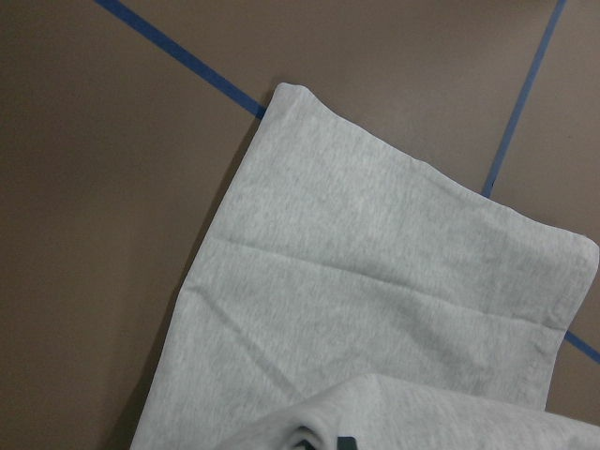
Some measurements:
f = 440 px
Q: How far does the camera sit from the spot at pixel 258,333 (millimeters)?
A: 309 millimeters
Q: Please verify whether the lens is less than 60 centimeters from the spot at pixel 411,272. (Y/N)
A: Y
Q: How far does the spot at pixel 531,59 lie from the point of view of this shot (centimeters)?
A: 44.6 centimeters
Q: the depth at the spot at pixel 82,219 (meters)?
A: 0.272 meters
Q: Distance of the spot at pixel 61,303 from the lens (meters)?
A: 0.264 meters
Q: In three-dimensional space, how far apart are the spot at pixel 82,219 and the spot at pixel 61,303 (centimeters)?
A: 5.2 centimeters
